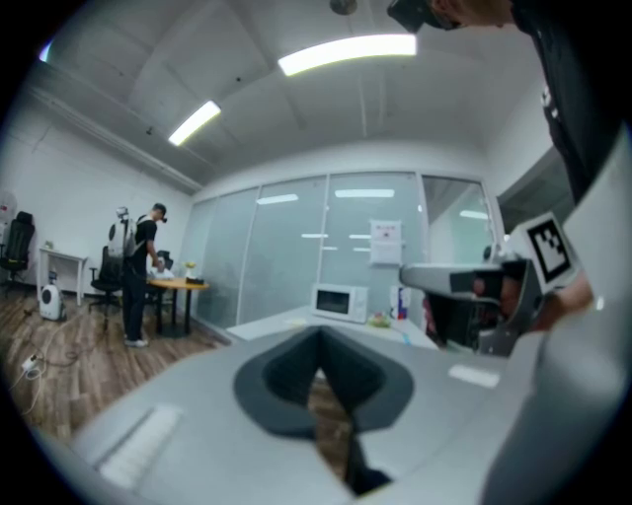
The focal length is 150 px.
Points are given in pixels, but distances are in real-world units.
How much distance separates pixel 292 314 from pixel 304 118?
2873 millimetres

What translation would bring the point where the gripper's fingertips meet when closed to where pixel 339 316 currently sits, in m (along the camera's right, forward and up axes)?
(0.149, 0.908, -0.398)

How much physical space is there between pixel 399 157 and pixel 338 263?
5.115 feet

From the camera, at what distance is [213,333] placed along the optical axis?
6.035 ft

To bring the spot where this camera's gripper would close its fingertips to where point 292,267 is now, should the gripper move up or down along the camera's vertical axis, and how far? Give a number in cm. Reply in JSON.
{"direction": "down", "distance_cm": 10.9}

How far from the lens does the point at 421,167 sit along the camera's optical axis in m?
1.44

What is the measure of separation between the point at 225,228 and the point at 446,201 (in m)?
3.06

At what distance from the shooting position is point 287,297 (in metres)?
1.61

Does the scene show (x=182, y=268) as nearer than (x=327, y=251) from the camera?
No

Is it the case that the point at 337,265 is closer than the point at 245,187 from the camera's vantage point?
Yes

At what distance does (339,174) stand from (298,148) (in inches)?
36.81

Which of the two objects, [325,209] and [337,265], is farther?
[325,209]

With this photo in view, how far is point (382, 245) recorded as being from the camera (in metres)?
1.41

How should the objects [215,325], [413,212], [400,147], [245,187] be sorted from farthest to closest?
[245,187], [215,325], [400,147], [413,212]

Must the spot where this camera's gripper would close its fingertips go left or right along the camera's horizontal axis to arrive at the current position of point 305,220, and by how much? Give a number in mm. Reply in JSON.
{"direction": "left", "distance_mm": 147}

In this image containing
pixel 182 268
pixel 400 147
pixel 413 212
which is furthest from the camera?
pixel 182 268

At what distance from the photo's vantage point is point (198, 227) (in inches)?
97.28

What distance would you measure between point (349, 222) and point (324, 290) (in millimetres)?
822

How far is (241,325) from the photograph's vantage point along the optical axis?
0.69 meters

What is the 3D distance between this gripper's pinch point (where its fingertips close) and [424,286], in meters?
0.11

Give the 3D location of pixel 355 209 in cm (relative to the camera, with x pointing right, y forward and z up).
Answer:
(41.4, 157.7, 48.5)

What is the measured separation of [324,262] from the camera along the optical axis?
1559 mm

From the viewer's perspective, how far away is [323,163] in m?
1.85

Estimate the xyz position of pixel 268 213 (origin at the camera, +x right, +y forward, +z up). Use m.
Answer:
(-0.671, 1.935, 0.546)

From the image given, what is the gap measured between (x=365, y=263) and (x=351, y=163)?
1305 mm

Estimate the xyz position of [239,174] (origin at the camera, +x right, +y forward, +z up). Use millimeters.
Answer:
(-1431, 2367, 1465)

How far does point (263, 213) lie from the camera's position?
1.97 meters
